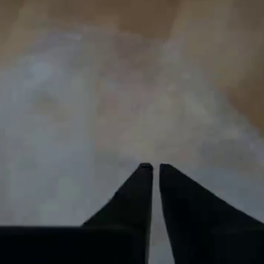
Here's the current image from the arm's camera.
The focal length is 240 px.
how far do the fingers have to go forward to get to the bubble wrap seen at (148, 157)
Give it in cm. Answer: 5.0
